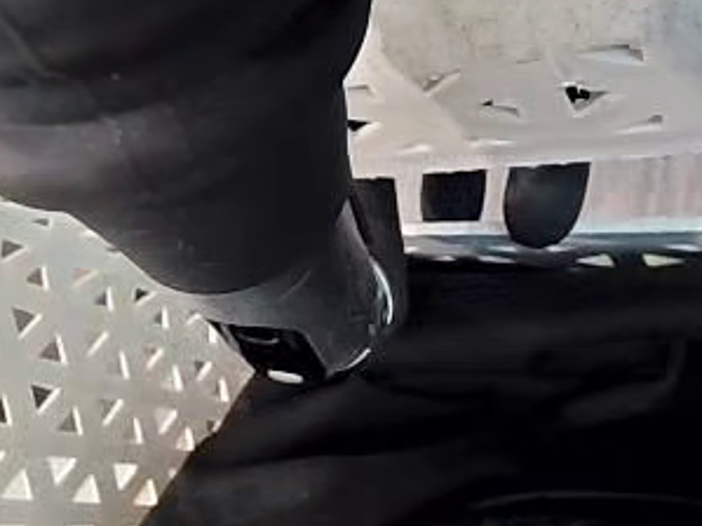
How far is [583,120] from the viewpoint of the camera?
95 mm

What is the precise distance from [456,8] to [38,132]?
0.159 feet

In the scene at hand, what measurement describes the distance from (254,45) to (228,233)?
0.021 metres

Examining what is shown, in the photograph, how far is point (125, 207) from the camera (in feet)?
0.211

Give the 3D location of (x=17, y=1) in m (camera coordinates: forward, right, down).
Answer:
(0.049, -0.023, -0.018)

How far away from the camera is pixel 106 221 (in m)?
0.067

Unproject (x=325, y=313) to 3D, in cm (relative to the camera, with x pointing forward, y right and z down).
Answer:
(9.9, -0.4, 0.7)

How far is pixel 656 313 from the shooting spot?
0.141 meters

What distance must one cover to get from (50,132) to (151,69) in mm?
11

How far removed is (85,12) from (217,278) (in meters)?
0.035

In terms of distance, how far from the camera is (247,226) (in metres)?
0.072

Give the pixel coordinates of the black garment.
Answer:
(672,522)

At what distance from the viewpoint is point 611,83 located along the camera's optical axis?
0.086m

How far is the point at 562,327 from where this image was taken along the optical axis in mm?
147

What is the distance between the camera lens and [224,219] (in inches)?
2.72
